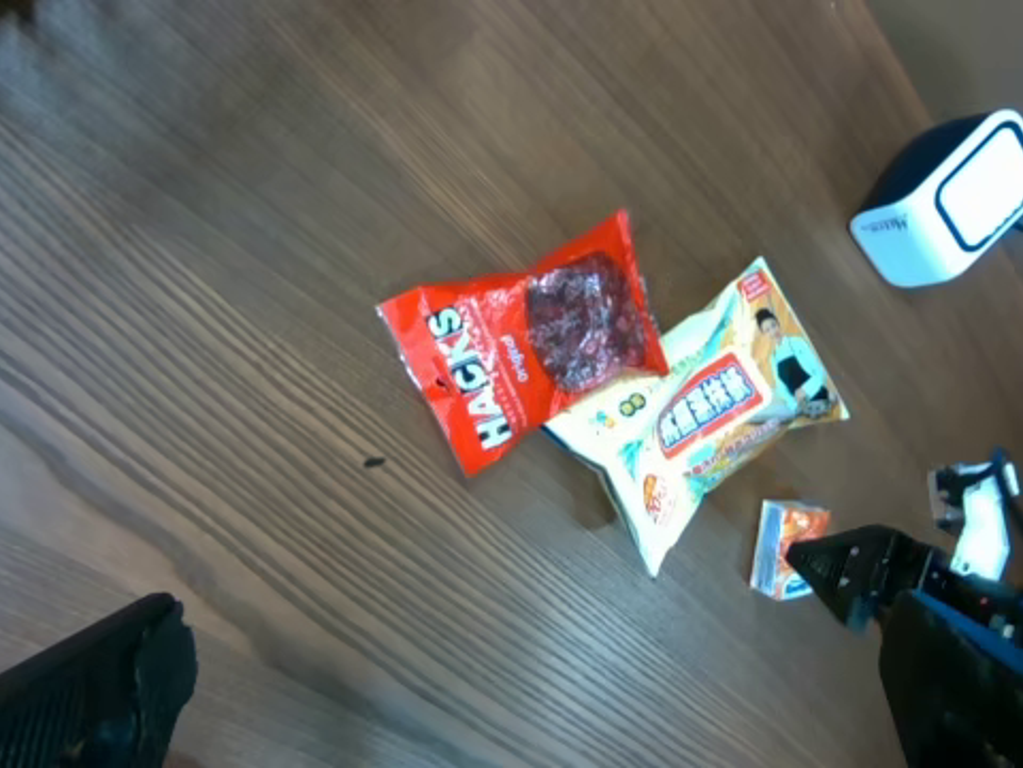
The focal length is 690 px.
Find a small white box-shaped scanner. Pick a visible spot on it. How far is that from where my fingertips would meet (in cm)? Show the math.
Where the fingertips would meet: at (531, 630), depth ≈ 9.5 cm
Small white box-shaped scanner: at (960, 184), depth ≈ 51.9 cm
Ahead = object depth − fingertip depth = 51.9 − 9.5 = 42.4 cm
Right of the fingertips ≈ 31.9 cm
Down from the fingertips ≈ -18.6 cm
Total distance = √(ahead² + right² + down²) = √(42.4² + 31.9² + (-18.6)²) = 56.2 cm
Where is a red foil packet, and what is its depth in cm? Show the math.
Pixel: (516, 340)
Opposite edges: (421, 392), (641, 278)
Size in the image = √((641 − 421)² + (392 − 278)²) = 248 px
Physical size ≈ 15.6 cm
Distance = focal length × physical size / size in the image = 690 × 15.6 / 248 = 43.4 cm
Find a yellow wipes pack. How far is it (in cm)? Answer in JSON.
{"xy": [661, 429], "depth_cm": 46.6}
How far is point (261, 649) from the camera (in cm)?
39.2
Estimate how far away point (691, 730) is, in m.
0.542
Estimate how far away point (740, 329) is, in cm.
48.9
